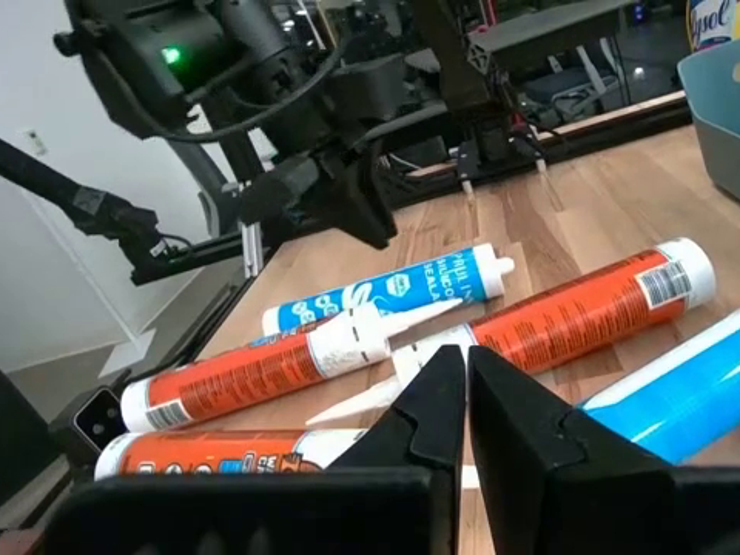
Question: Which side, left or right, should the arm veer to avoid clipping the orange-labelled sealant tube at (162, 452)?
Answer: right

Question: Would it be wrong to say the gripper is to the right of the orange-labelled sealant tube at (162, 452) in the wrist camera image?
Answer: no

